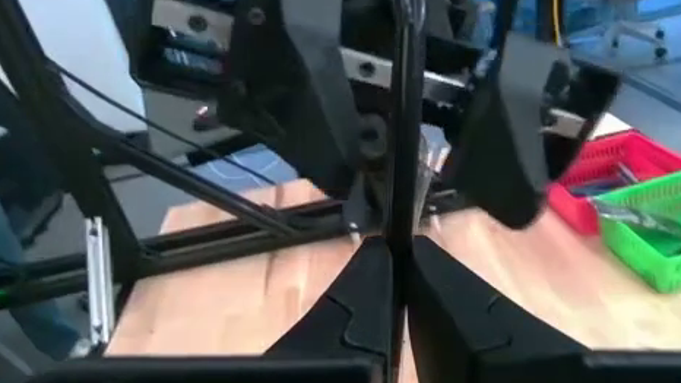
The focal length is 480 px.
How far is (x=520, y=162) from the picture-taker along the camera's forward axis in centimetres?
12.6

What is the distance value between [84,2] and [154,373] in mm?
3865

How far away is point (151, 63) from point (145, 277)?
0.55m

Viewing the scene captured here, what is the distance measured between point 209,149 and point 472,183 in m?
0.80

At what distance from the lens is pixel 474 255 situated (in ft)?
1.85

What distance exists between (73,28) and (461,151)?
379.1cm

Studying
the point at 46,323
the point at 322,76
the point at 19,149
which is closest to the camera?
the point at 322,76

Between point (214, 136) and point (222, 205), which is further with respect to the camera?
point (214, 136)

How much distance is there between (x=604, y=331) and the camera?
1.430ft

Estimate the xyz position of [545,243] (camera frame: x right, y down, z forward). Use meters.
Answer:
(0.243, 0.061, 0.553)

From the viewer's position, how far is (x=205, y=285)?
2.023 feet

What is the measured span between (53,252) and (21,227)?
0.24 m

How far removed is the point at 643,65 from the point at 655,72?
136mm

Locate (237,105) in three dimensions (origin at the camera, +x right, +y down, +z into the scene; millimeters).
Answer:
(-35, -30, 163)

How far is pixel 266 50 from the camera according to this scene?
0.493 feet

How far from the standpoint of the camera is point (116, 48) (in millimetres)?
3418

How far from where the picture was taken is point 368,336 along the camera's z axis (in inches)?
2.46

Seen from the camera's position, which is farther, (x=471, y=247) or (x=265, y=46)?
(x=471, y=247)

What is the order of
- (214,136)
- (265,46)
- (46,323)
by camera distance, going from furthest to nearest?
(46,323)
(214,136)
(265,46)

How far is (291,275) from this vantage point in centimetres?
60.2

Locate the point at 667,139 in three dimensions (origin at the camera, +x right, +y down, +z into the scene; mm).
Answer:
(1597, -254, 2232)

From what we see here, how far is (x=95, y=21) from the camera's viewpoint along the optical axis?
3293mm

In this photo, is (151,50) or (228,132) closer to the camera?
(151,50)
